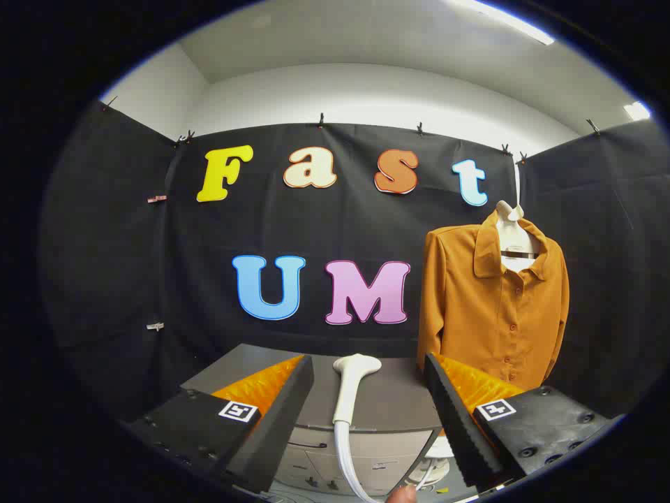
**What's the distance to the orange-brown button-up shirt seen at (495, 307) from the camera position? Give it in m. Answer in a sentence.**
The distance between the lens and the orange-brown button-up shirt seen at (495, 307) is 0.39 m.

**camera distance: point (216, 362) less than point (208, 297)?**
yep

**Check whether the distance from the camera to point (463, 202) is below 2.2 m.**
yep

